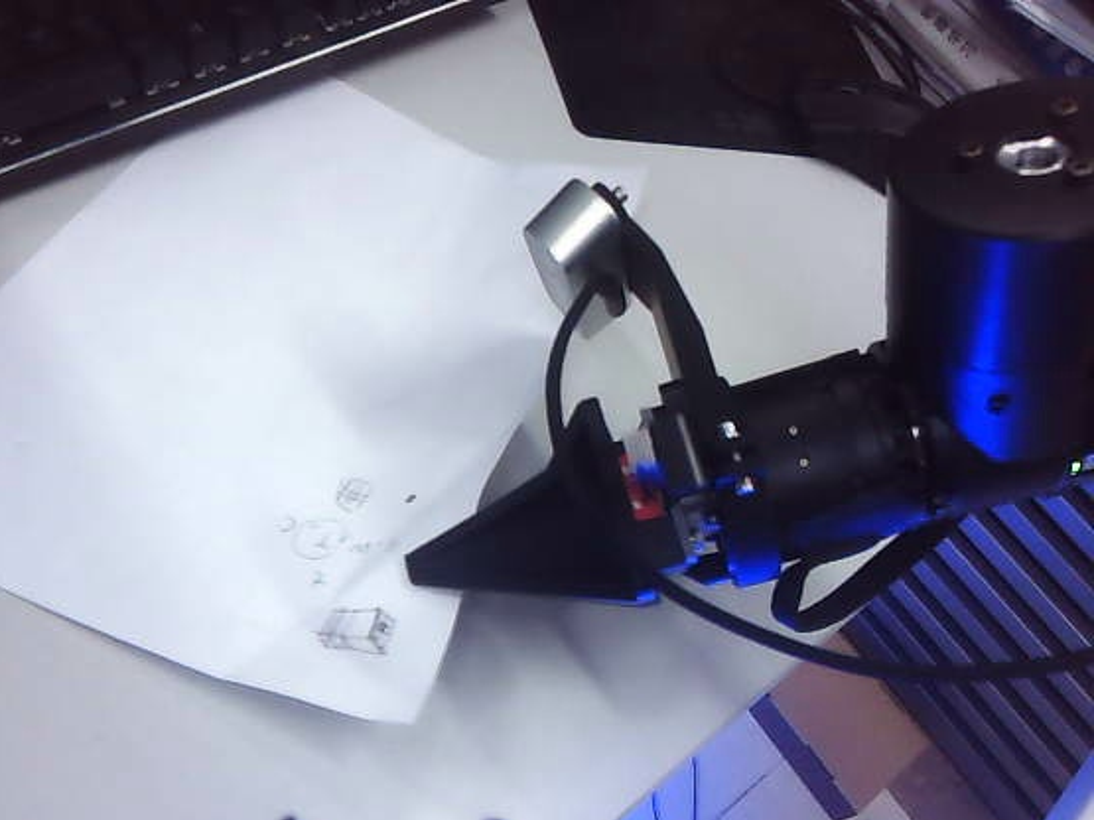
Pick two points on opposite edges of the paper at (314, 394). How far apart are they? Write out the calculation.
True span ≈ 19.2 cm
Opposite edges: (15, 277), (492, 464)
Span in the image = √((492 − 15)² + (464 − 277)²) = 512 px
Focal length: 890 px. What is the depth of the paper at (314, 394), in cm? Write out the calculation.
Depth = focal length × true span ÷ span in the image = 890 × 19.2 ÷ 512 = 33.4 cm
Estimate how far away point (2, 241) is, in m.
0.341
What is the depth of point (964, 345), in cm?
21.6
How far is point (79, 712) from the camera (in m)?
0.268
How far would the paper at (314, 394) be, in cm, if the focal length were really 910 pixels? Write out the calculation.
Depth = focal length × true span ÷ span in the image = 910 × 19.2 ÷ 512 = 34.1 cm
